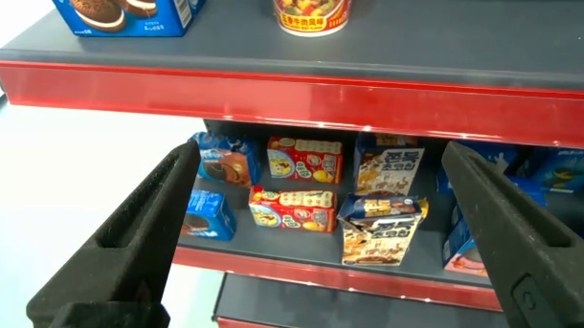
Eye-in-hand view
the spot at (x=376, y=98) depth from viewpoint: 22.8 cm
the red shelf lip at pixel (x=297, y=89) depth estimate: 23.6 cm
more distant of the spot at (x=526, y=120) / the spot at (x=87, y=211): the spot at (x=87, y=211)
